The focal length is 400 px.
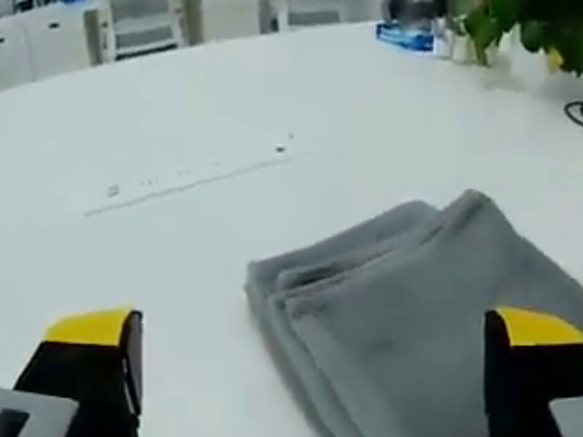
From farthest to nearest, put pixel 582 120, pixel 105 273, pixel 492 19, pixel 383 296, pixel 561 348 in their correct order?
pixel 492 19 > pixel 582 120 > pixel 105 273 > pixel 383 296 > pixel 561 348

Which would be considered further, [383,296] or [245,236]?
[245,236]

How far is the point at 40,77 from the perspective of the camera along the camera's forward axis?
2052 millimetres

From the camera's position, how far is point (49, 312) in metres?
0.280

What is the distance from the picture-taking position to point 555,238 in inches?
12.42

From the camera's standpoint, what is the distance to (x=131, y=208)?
1.290 feet

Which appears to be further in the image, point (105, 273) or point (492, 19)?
point (492, 19)

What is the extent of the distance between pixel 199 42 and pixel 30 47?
1.170 m

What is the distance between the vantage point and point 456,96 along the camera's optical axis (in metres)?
0.590

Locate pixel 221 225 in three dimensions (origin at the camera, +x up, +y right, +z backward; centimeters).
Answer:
(-0.7, -6.5, -36.9)

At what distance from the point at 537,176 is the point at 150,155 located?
470 millimetres

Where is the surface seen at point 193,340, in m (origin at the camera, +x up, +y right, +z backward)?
(-0.089, -0.070, -0.268)

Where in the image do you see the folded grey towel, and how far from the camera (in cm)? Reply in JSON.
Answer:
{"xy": [408, 316], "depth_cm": 23.7}

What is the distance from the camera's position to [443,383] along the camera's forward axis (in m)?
0.204

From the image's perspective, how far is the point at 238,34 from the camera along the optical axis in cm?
248.9

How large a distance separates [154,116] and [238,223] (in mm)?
303

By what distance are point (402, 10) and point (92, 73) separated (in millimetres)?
747

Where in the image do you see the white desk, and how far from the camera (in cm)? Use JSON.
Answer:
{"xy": [83, 241], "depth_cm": 35.0}

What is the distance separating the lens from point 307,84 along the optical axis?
25.63 inches
